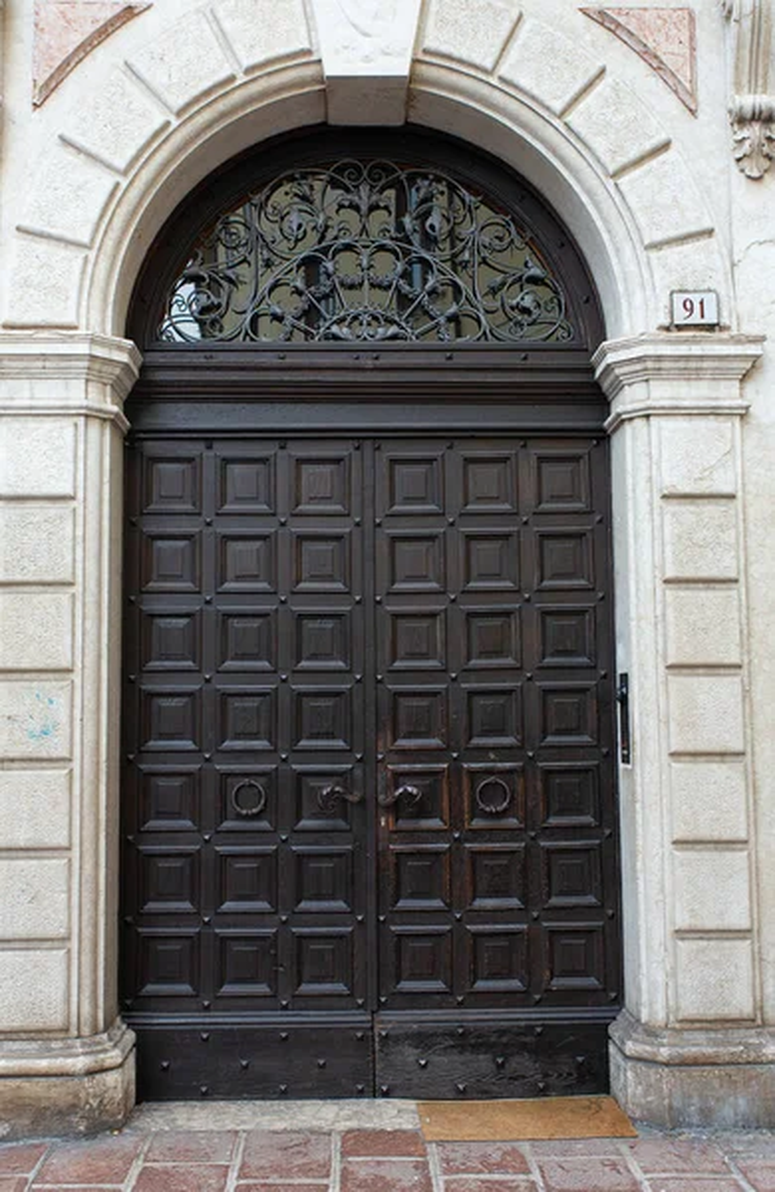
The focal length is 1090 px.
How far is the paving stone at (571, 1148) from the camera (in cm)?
466.0
